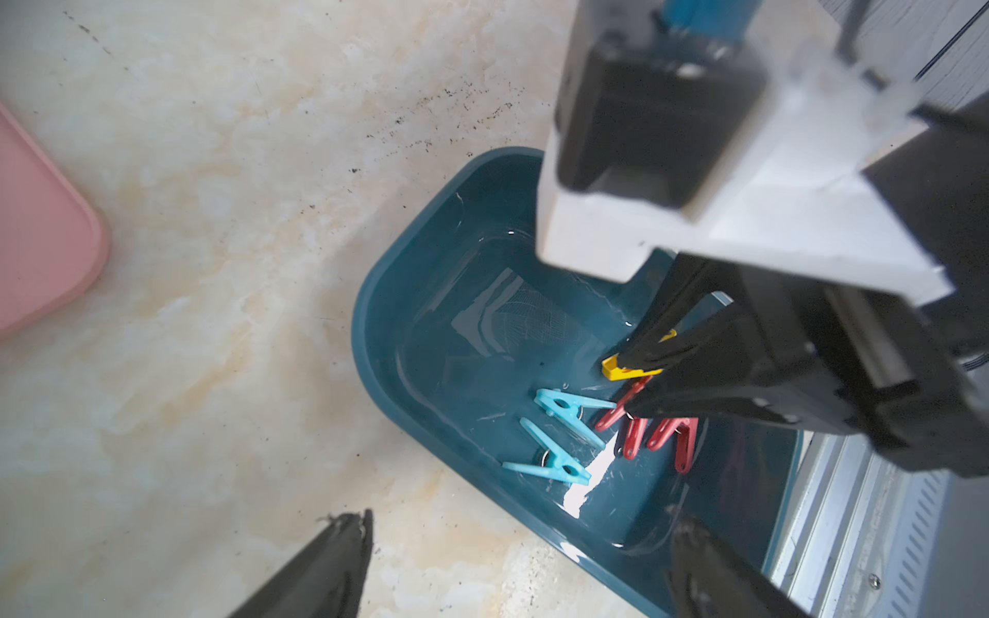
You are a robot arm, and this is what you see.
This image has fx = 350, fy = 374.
How far are the gripper fingertips from the light blue clothespin at (561, 468)?
=> 4.8in
